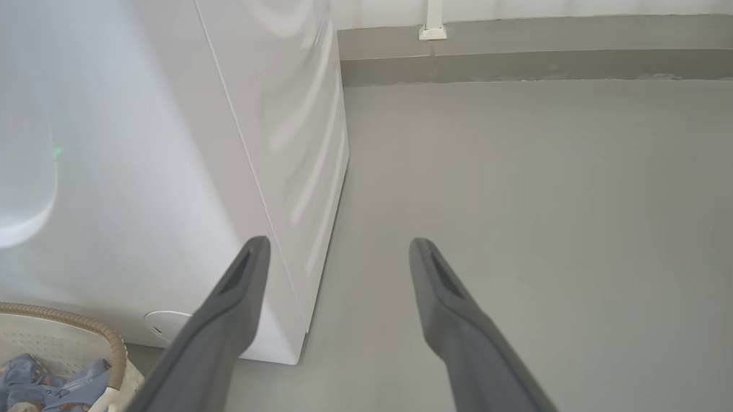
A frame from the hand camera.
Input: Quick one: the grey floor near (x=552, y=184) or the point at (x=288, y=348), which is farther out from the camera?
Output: The grey floor near (x=552, y=184)
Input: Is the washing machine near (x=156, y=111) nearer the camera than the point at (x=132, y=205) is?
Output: Yes
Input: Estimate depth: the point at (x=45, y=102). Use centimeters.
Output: Approx. 18.0 cm
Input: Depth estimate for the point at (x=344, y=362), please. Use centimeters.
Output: Approx. 43.0 cm
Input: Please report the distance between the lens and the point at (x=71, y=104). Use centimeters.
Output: Approx. 17.8 cm
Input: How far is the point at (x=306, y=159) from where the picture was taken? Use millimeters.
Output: Approx. 413 mm
